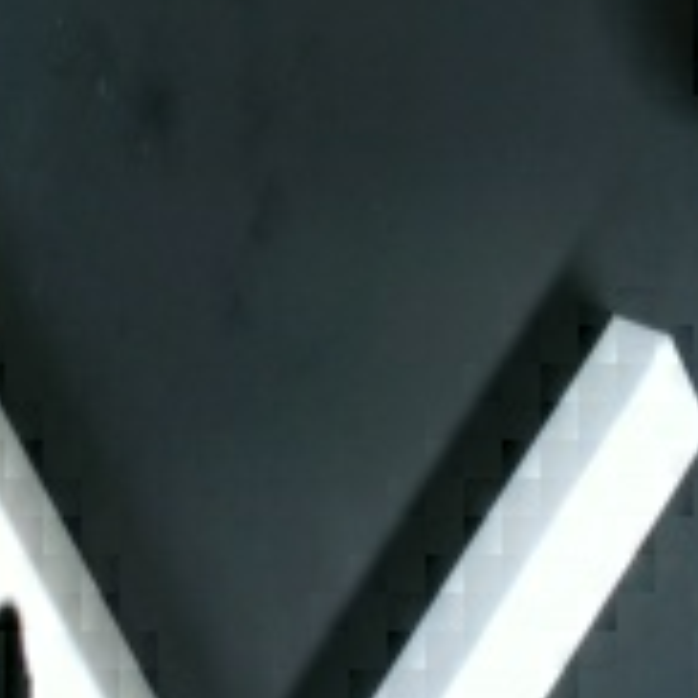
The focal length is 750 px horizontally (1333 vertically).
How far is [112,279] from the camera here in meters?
0.216

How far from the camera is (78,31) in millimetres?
210

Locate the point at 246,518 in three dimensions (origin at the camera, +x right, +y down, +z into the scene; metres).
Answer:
(-0.031, 0.029, 0.227)

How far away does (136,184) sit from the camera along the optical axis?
0.215 meters

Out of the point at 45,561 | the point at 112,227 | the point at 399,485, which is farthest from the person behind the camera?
the point at 399,485

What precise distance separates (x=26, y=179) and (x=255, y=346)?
0.070 m

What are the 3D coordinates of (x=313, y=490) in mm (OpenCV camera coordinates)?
(-11, 24, 231)

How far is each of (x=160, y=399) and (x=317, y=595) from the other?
0.058 metres

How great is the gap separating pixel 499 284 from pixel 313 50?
0.232ft

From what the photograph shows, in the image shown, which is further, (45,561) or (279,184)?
(279,184)

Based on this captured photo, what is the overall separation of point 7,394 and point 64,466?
20 millimetres

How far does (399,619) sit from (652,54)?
0.418 ft

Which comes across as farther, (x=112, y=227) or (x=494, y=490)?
(x=494, y=490)

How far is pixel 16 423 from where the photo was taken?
214 millimetres

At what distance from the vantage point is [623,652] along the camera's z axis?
0.828 ft

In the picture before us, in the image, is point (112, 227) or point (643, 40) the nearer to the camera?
point (112, 227)

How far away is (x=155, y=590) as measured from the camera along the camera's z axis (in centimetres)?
22.4

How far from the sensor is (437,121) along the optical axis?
0.230m

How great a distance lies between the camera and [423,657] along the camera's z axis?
0.225 meters

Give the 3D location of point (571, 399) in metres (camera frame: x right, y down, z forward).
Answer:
(0.068, 0.009, 0.236)

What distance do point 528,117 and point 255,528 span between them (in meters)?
0.110

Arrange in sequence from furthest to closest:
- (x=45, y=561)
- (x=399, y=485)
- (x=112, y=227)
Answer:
(x=399, y=485)
(x=112, y=227)
(x=45, y=561)

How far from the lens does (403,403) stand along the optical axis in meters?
0.234
